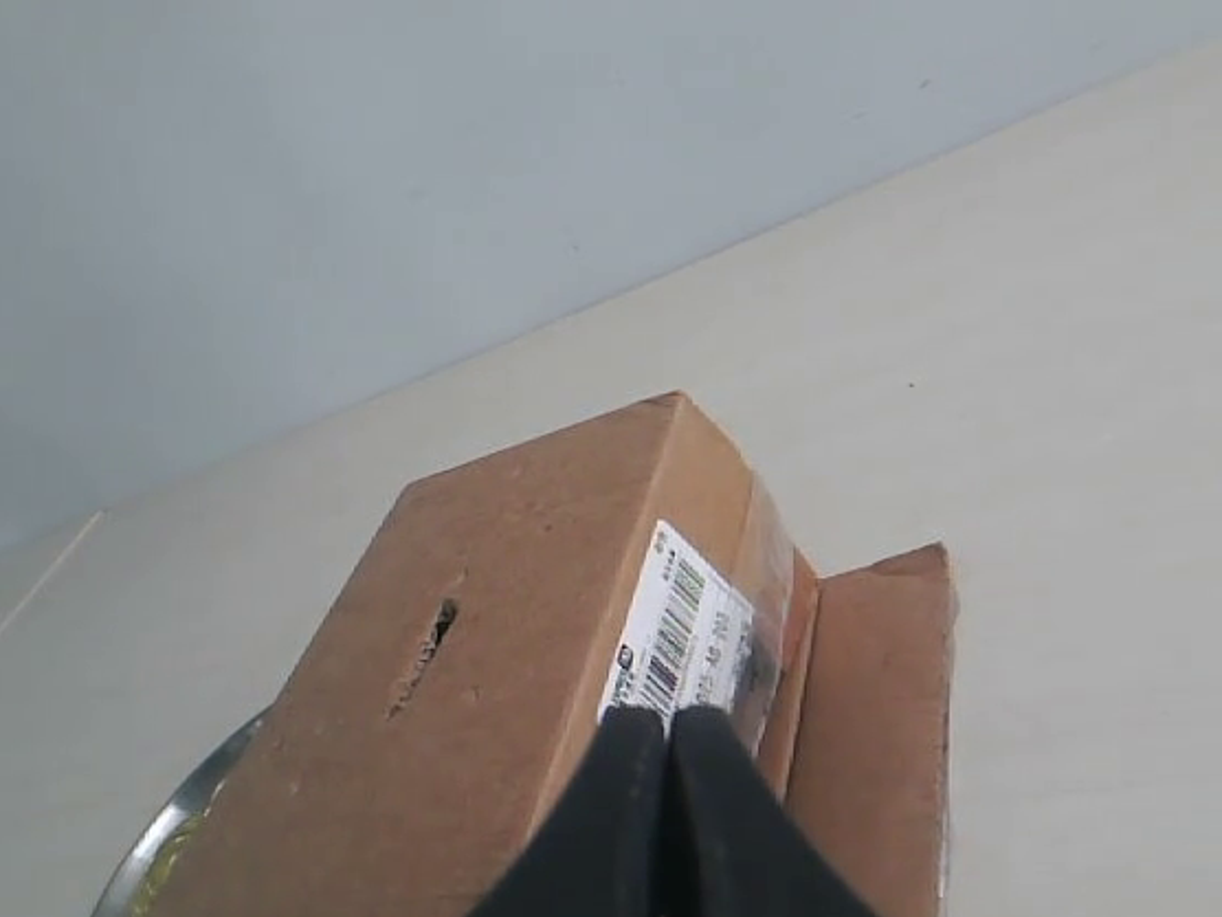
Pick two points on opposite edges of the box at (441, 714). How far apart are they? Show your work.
Physical span ≈ 20.8 cm
Edges: (178, 863), (779, 524)
Span in pixels = √((779 − 178)² + (863 − 524)²) = 690 px
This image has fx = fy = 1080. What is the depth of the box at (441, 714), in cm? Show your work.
Distance from the camera = focal length × physical span / span in pixels = 1080 × 20.8 / 690 = 32.6 cm
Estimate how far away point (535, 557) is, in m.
0.33
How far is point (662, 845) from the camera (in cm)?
9.8
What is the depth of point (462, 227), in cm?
72.7
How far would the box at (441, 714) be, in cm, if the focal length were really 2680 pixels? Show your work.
Distance from the camera = focal length × physical span / span in pixels = 2680 × 20.8 / 690 = 80.8 cm
